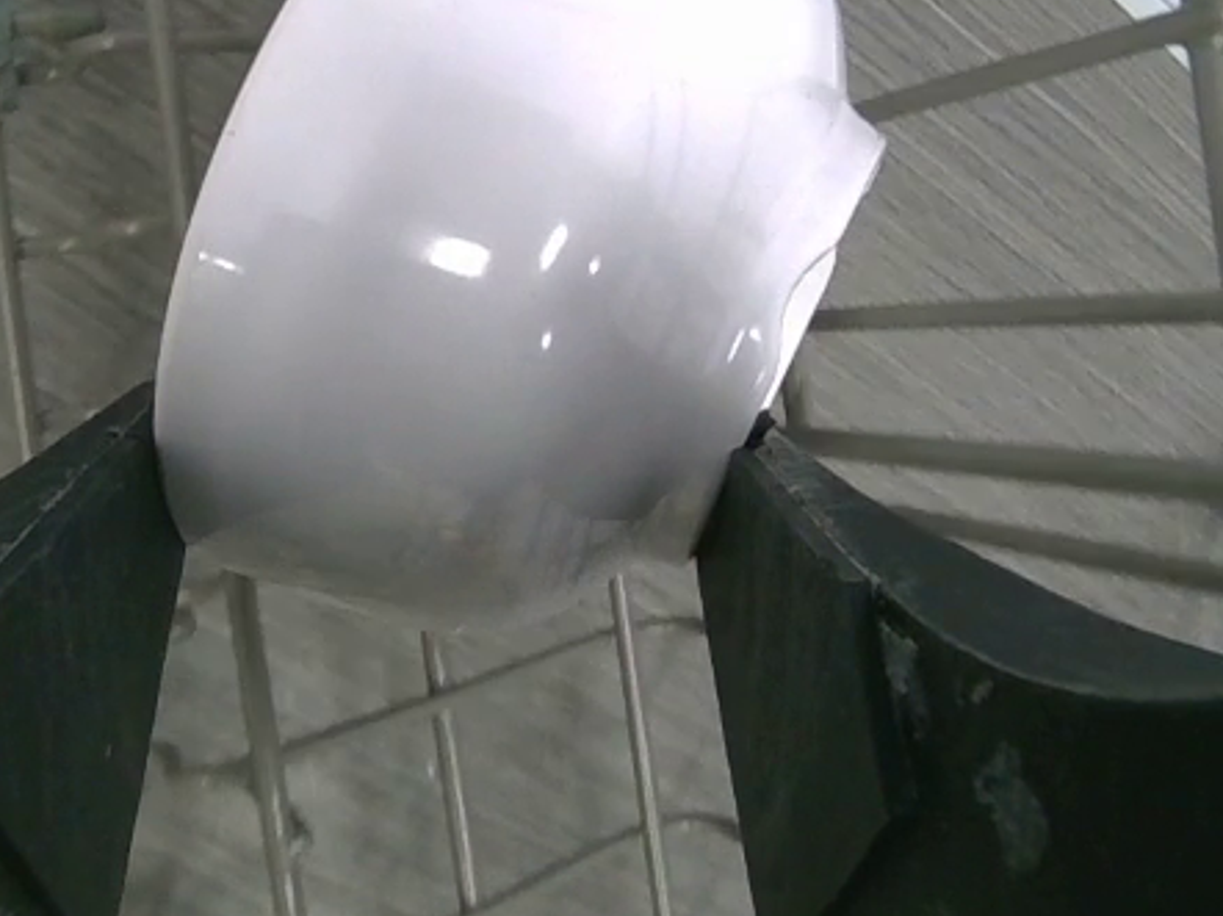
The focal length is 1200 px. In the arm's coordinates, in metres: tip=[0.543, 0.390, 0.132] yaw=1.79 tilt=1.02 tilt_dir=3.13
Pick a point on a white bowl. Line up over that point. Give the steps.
White bowl: at (504, 195)
Spot straight below the gripper: (438, 416)
Error right in the picture: about -0.007 m, ignoring height (the point only appears right of the landing spot because of the viewpoint)
Error up in the picture: about 0.021 m
Picture right, in the arm's axes = (cos(yaw), sin(yaw)) = (cos(1.79), sin(1.79)) = (-0.217, 0.976)
Picture up, in the arm's axes = (-sin(yaw), cos(yaw)) = (-0.976, -0.217)
Move = error right * picture right + error up * picture up = -0.007 * (-0.217, 0.976) + 0.021 * (-0.976, -0.217) = (-0.019, -0.011) m
Goal = tip + move = (0.543, 0.390) + (-0.019, -0.011) = (0.524, 0.379) m
Distance to move = sqrt((-0.019)^2 + (-0.011)^2) = 0.022 m
Lined up already (within 0.02 m)? 0.022 >= 0.02, so no
